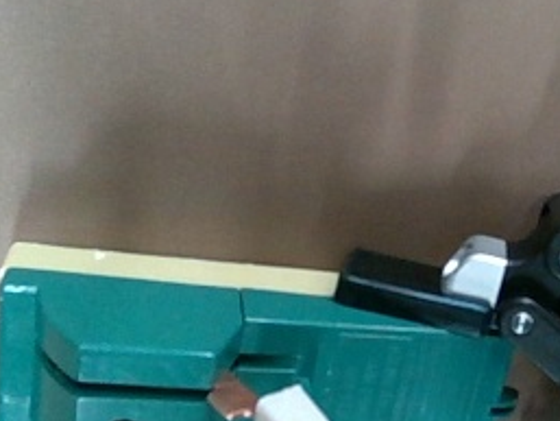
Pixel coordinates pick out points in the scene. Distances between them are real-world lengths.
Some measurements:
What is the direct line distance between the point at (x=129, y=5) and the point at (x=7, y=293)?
About 6.6 cm
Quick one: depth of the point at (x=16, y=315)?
About 18.3 cm
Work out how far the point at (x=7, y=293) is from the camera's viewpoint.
About 18.2 cm
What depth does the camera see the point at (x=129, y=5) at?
About 18.8 cm
